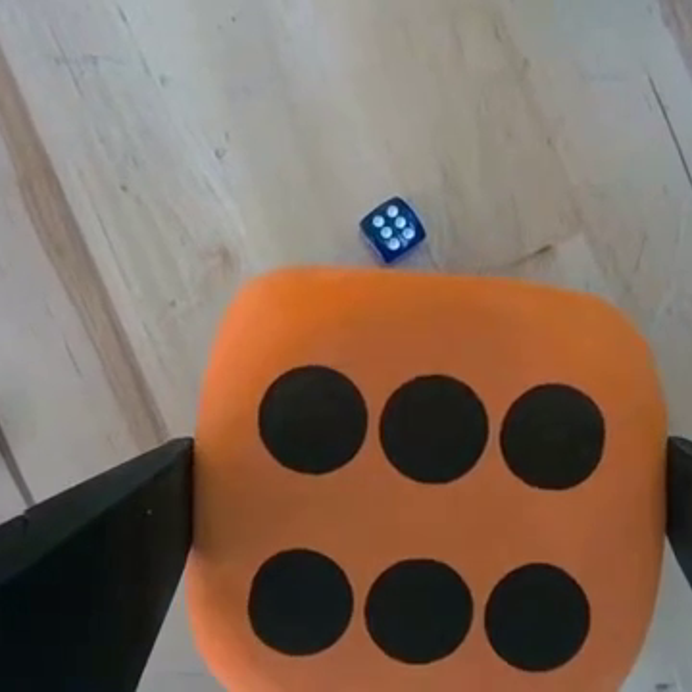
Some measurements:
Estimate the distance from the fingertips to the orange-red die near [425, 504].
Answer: 1.3cm
